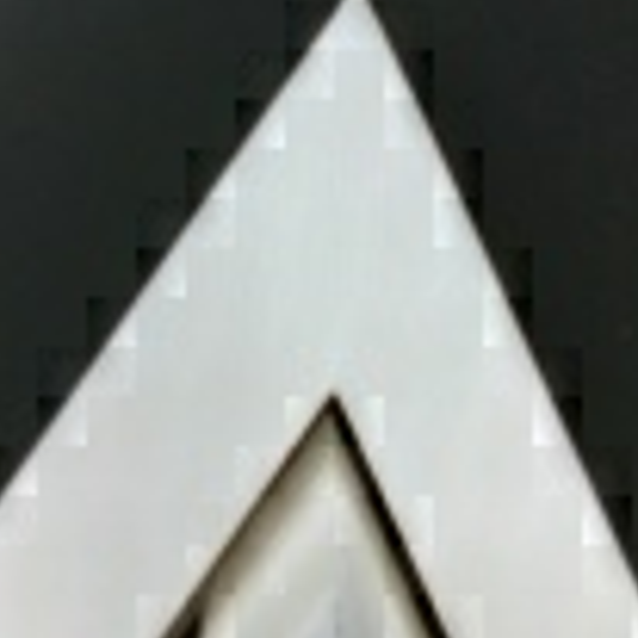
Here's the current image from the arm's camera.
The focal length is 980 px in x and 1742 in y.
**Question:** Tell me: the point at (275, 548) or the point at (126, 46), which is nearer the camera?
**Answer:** The point at (275, 548).

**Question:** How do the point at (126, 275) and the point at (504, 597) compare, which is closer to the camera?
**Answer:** The point at (504, 597).

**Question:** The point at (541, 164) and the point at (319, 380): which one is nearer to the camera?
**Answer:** The point at (319, 380).

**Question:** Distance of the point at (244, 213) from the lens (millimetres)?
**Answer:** Roughly 120 millimeters.

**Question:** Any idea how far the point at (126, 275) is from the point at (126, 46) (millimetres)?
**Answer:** Roughly 20 millimeters.

